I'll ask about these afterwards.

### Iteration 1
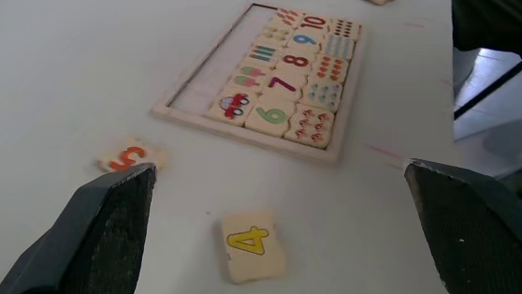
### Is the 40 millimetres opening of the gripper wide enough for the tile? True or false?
True.

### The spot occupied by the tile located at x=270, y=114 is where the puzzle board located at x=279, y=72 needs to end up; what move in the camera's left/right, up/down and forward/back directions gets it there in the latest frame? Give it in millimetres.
9 left; 35 down; 37 back


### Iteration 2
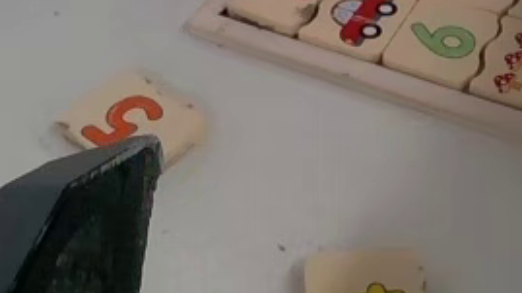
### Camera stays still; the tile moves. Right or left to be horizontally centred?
left

